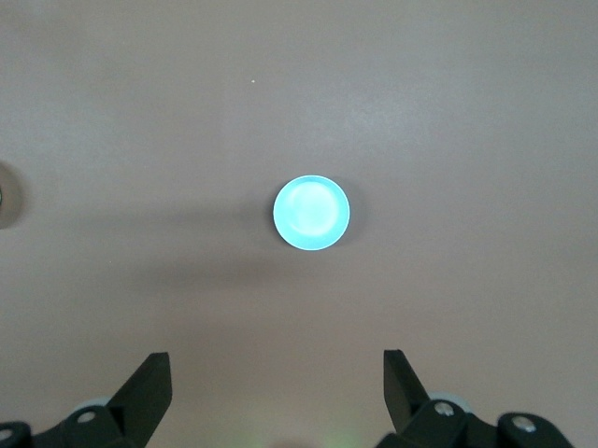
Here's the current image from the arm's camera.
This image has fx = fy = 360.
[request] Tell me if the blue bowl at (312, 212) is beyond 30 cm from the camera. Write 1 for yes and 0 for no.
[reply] 1
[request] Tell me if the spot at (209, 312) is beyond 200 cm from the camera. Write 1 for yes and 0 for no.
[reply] 0
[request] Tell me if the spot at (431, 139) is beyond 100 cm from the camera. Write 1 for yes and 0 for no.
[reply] 0
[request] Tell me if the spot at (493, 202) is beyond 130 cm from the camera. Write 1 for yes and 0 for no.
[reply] 0
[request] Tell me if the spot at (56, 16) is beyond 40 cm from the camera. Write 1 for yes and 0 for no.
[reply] 1
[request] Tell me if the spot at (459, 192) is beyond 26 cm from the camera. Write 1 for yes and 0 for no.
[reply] 1
